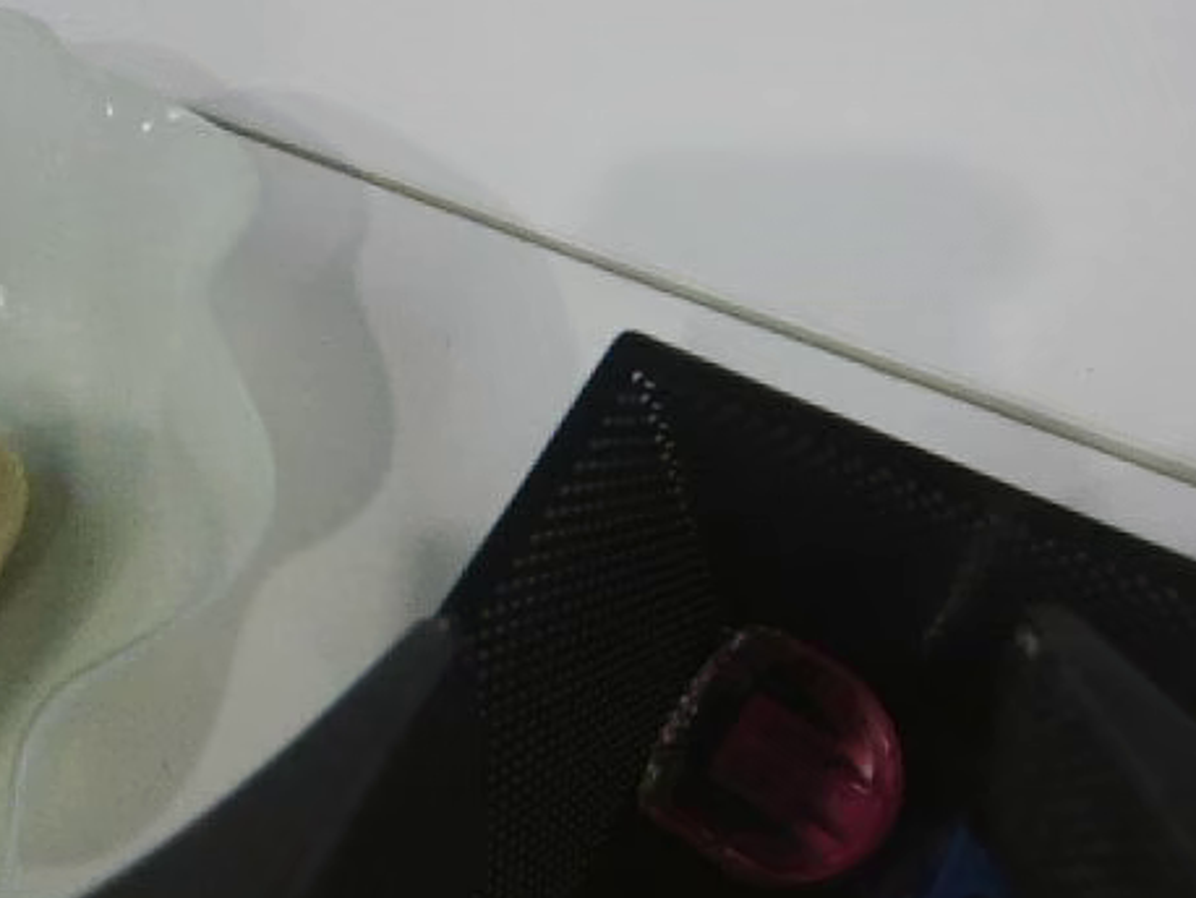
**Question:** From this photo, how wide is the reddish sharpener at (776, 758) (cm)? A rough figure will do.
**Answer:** 4 cm

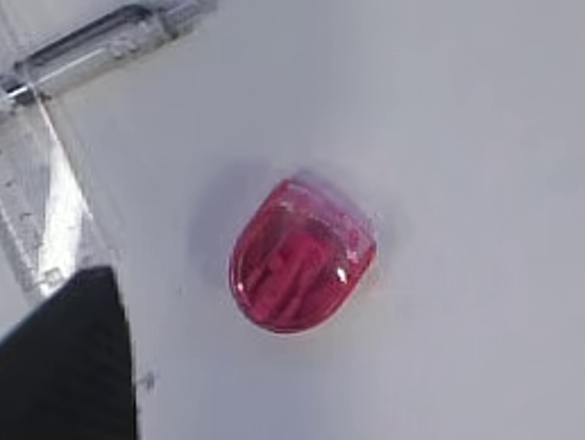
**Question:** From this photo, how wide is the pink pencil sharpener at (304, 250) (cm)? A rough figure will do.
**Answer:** 4 cm

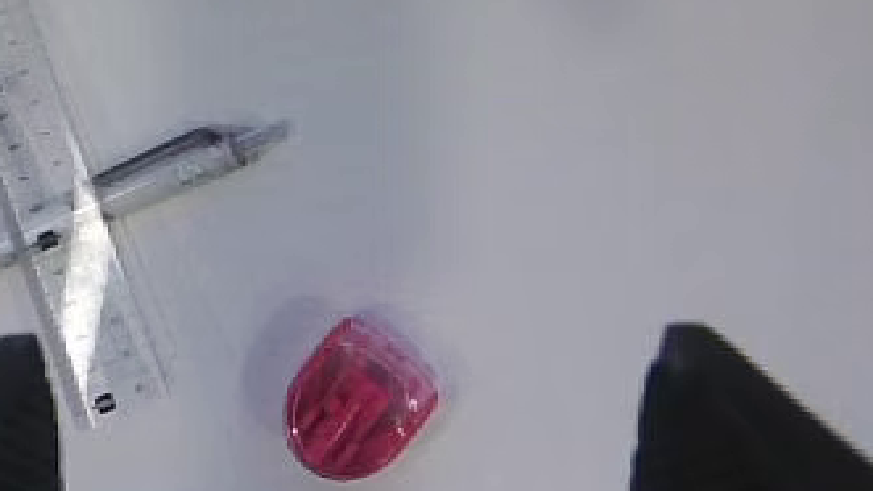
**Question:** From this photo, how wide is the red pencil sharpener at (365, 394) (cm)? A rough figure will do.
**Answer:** 4 cm

